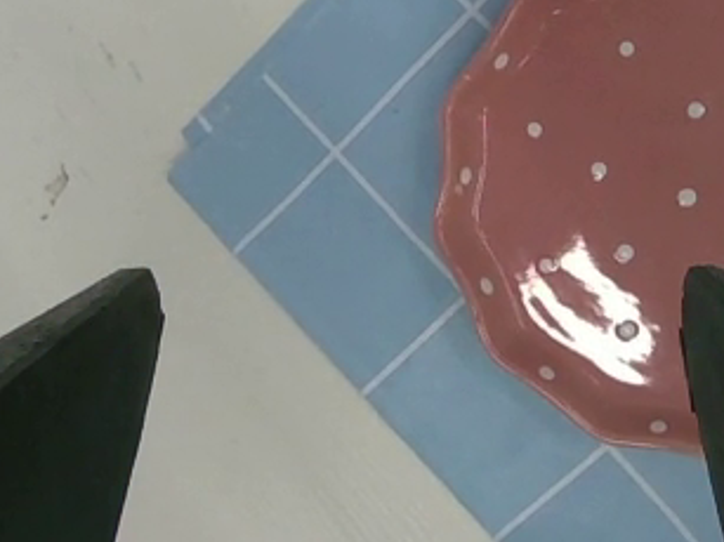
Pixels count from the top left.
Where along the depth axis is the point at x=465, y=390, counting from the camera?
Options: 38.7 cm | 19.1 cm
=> 38.7 cm
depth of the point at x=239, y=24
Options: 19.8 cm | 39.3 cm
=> 39.3 cm
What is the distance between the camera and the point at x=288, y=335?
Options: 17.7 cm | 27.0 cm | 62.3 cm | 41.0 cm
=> 41.0 cm
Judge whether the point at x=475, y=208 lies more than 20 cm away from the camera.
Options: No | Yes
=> Yes
